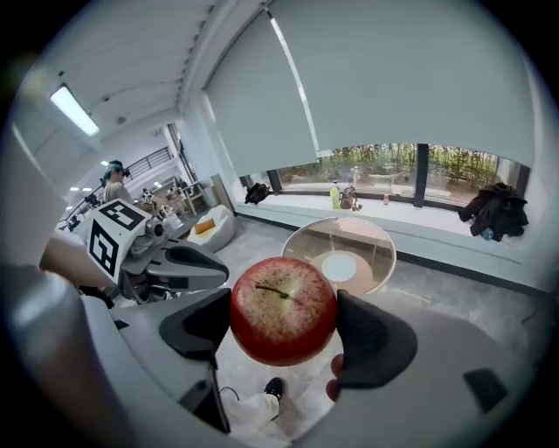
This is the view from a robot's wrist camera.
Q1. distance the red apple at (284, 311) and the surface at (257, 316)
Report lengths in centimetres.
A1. 1.6

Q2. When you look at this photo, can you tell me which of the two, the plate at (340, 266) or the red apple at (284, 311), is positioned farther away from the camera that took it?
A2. plate

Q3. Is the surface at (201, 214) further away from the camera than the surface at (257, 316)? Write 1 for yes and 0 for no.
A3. 1

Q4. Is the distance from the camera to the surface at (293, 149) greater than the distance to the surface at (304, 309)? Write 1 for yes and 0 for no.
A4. 1

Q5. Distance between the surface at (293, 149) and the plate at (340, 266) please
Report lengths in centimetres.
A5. 130.4

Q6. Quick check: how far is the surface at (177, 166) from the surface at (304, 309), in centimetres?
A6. 844.9

